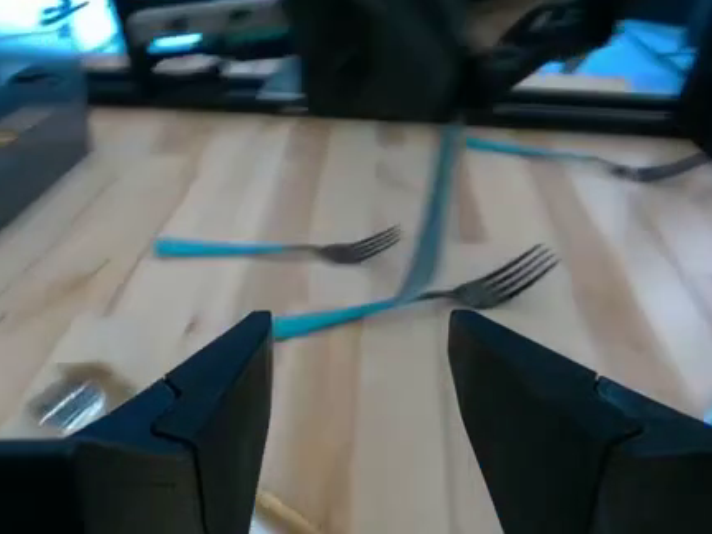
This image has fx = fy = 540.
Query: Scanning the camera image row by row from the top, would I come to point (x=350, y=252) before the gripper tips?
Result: Yes.
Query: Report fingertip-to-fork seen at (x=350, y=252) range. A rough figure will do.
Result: 272 millimetres.
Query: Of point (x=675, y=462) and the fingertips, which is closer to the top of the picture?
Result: The fingertips.
